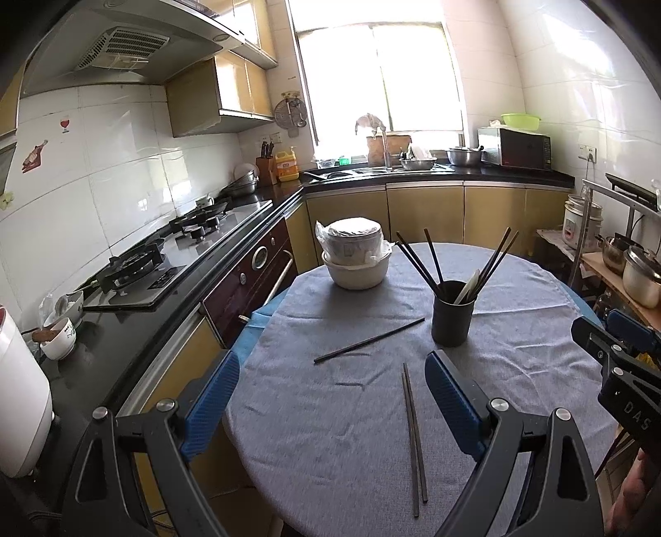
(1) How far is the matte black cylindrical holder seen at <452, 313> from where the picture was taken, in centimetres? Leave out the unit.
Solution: 39.4
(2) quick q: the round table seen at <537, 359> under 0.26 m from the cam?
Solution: no
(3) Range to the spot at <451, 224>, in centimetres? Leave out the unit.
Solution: 125.0
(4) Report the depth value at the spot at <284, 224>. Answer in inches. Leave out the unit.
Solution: 38.1
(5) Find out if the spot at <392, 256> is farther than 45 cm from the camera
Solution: yes
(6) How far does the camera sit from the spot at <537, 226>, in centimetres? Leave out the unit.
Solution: 113.8
